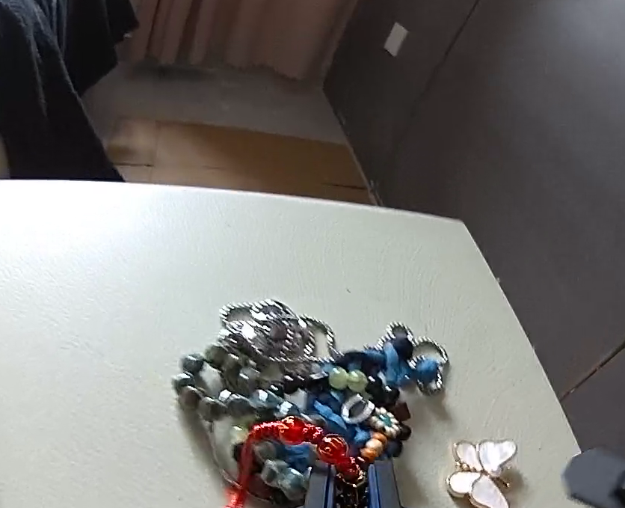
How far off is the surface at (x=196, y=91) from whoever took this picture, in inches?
approximately 53.0 inches
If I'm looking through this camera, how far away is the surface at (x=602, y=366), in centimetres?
approximately 50.6 centimetres
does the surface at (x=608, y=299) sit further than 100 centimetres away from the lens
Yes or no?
no
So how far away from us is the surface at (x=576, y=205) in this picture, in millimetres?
approximately 583 millimetres
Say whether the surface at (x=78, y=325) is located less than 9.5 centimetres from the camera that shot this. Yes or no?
no
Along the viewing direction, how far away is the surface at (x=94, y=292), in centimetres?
approximately 18.5 centimetres
